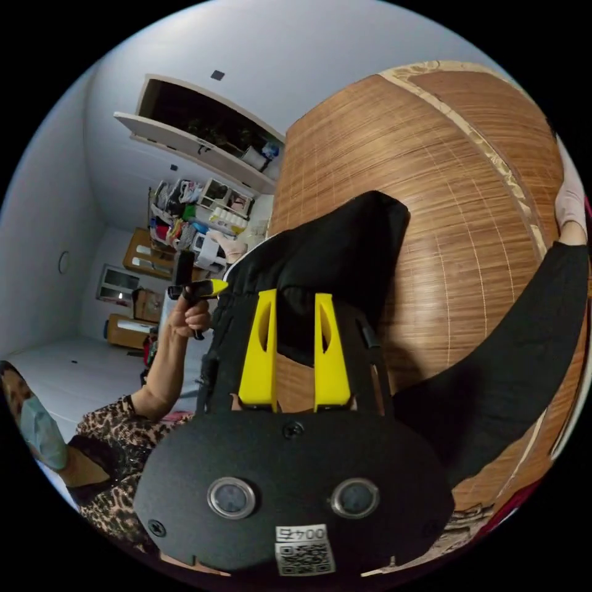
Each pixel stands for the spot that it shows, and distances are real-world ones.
distance between the spot at x=448, y=263 and the spot at x=229, y=438: 38.8 centimeters
camera depth of the spot at x=244, y=211: 245.9 centimeters
less depth (the spot at x=229, y=438 vs the spot at x=448, y=263): The spot at x=229, y=438
the spot at x=414, y=253 / the spot at x=396, y=170 distance: 26.1 centimeters
closer to camera (the spot at x=283, y=166 vs the spot at x=213, y=218): The spot at x=283, y=166
the spot at x=414, y=253 depth estimate: 30.6 centimeters
depth reading for the spot at x=396, y=170: 34.9 centimeters
range the spot at x=244, y=211 to the spot at x=283, y=166: 197.5 centimeters
